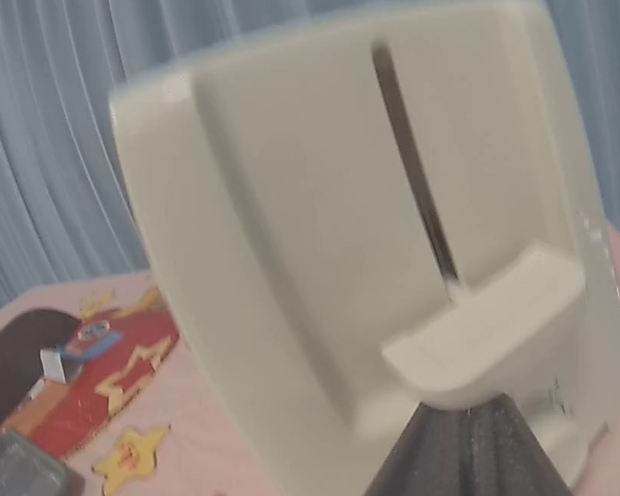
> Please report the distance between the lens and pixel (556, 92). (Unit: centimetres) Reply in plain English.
In camera coordinates, pixel (556, 92) has a depth of 8.2 cm.
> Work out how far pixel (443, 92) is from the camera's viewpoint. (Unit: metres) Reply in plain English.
The estimated depth of pixel (443, 92) from the camera is 0.081 m.
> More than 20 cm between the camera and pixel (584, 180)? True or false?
False.
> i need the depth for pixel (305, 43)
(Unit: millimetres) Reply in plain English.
The distance from the camera to pixel (305, 43) is 75 mm.
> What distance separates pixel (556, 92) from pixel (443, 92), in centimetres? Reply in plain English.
The 3D distance between pixel (556, 92) and pixel (443, 92) comes to 3.3 cm.
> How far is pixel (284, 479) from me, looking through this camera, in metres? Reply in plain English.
The estimated depth of pixel (284, 479) from the camera is 0.091 m.
